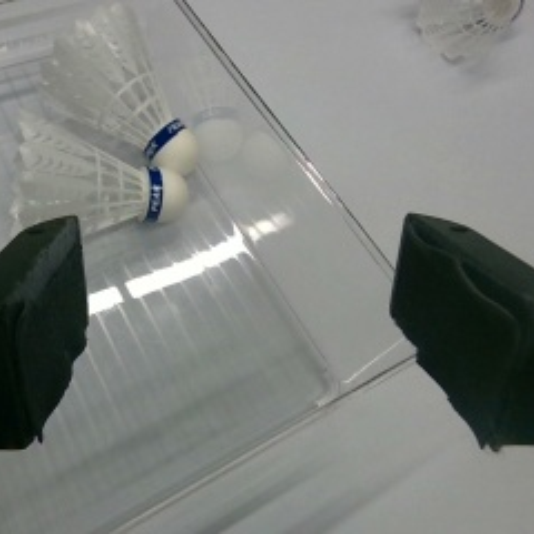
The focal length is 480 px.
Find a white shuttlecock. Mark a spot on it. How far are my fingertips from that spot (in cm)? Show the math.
Where the fingertips would meet: pixel (228, 246), depth ≈ 10.8 cm
White shuttlecock: pixel (461, 25), depth ≈ 35.4 cm
Forward = object depth - fingertip depth = 35.4 - 10.8 = 24.6 cm
Right of the fingertips ≈ 18.3 cm
Down from the fingertips ≈ -17.4 cm
Distance = √(forward² + right² + down²) = √(24.6² + 18.3² + (-17.4)²) = 35.3 cm
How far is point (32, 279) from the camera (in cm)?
8.0
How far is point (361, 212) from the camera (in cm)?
26.3
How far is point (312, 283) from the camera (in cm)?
23.9
